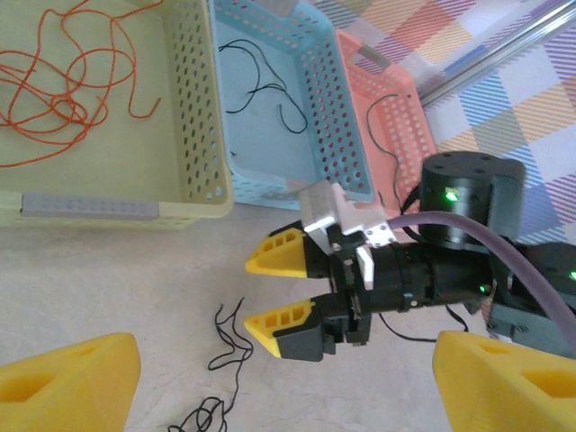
Looking at pixel (22, 335) and pixel (414, 157), the one further back is pixel (414, 157).
From the lens, pixel (158, 50) is about 395 mm away.
distance from pixel (414, 157) to pixel (453, 345) is roughly 581 mm
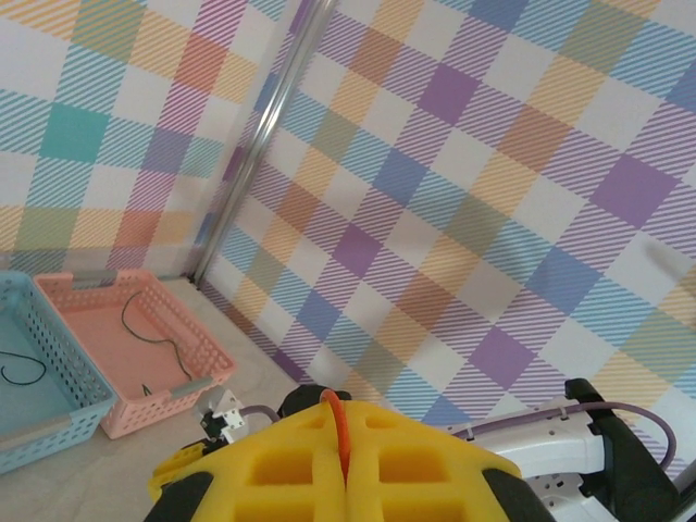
Looking at pixel (32, 438) and pixel (655, 231), the one further back is pixel (655, 231).
From the lens, pixel (417, 479) is about 71 mm away.
distance from pixel (285, 44) to pixel (283, 16) is roughly 56 mm
